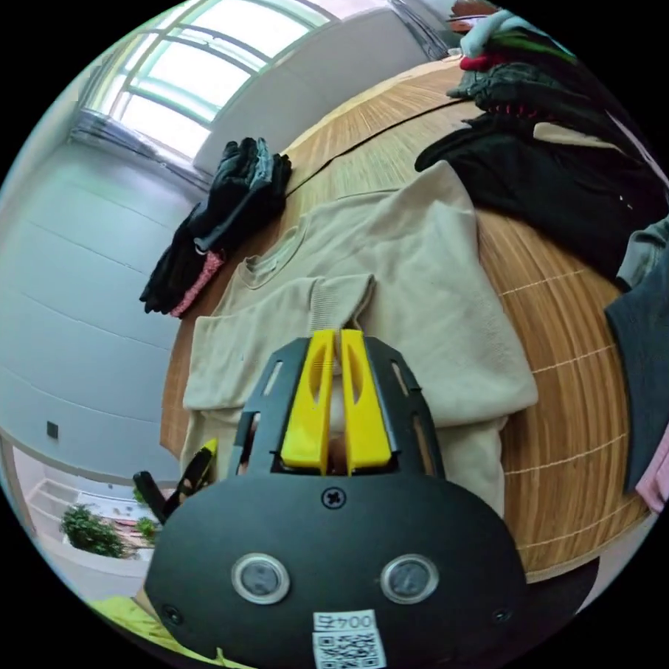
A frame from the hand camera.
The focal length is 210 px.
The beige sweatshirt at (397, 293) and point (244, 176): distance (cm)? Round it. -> 49
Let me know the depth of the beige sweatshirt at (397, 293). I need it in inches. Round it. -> 6
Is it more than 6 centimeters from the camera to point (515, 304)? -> Yes
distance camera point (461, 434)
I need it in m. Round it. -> 0.10
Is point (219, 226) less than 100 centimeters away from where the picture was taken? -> Yes
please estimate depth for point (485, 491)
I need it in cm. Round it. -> 7
